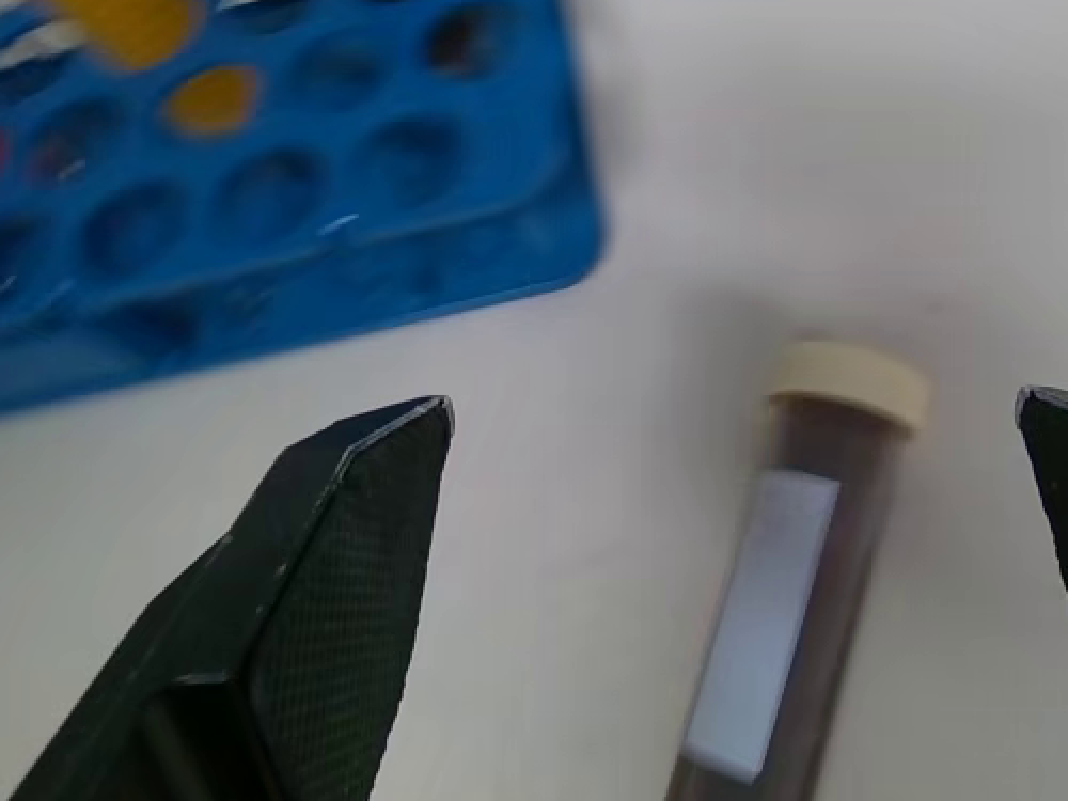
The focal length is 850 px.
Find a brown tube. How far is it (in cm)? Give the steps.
Location: (778, 614)
Opposite edges: (724, 599), (852, 633)
Span in pixels = sqrt((852 - 724)^2 + (633 - 599)^2) = 132 px
True span: about 2.5 cm
Depth = focal length * true span / span in pixels = 850 * 2.5 / 132 = 16.1 cm
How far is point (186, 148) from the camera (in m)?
0.206
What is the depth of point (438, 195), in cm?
19.0
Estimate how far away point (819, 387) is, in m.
0.171
